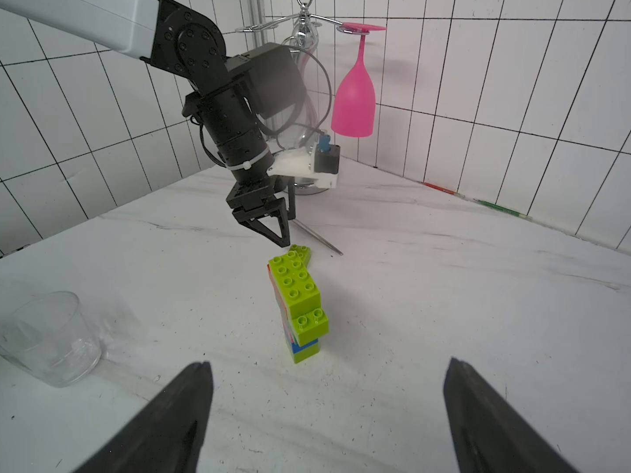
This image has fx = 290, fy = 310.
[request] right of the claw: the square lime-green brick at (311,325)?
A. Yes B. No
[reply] B
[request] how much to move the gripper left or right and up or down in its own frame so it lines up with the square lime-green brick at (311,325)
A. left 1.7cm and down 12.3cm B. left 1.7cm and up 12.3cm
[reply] A
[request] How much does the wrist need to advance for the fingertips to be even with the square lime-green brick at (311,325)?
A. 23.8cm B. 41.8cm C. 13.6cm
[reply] C
